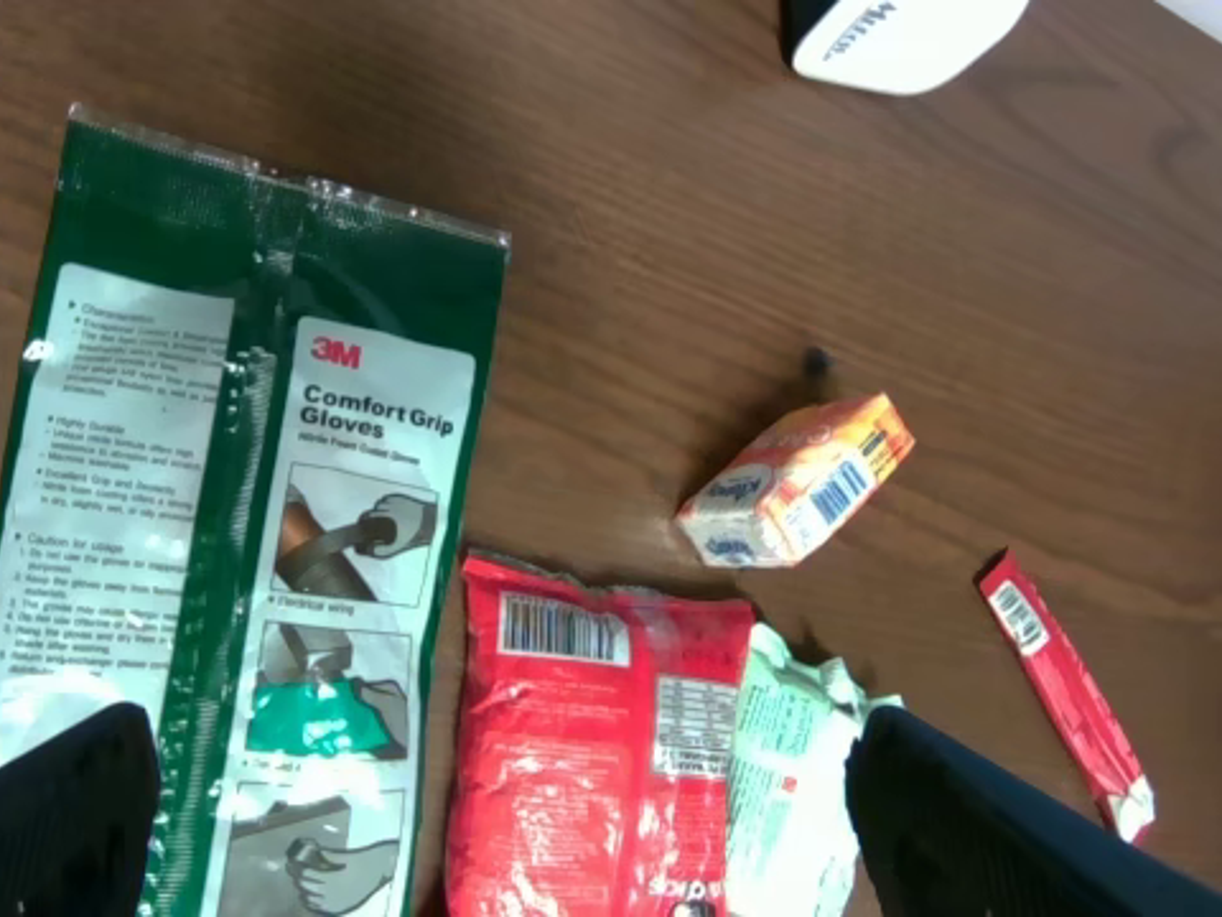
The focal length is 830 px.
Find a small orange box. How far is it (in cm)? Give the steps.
Position in the image: (810, 469)
Endpoints: (709, 563), (888, 400)
Apparent span = sqrt((888 - 709)**2 + (563 - 400)**2) = 242 px
True span ~ 8.6 cm
Depth = focal length * true span / apparent span = 830 * 8.6 / 242 = 29.5 cm
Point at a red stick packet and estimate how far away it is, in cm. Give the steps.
Position in the image: (1078, 709)
Endpoints: (999, 564), (1142, 828)
Apparent span = sqrt((1142 - 999)**2 + (828 - 564)**2) = 300 px
True span ~ 14.5 cm
Depth = focal length * true span / apparent span = 830 * 14.5 / 300 = 40.1 cm
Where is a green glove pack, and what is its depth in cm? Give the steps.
Position in the image: (263, 329)
Endpoints: (1, 488), (448, 575)
Apparent span = sqrt((448 - 1)**2 + (575 - 488)**2) = 455 px
True span ~ 13.4 cm
Depth = focal length * true span / apparent span = 830 * 13.4 / 455 = 24.4 cm
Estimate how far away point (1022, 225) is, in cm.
40.8
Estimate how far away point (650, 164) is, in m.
0.329
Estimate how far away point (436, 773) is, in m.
0.274
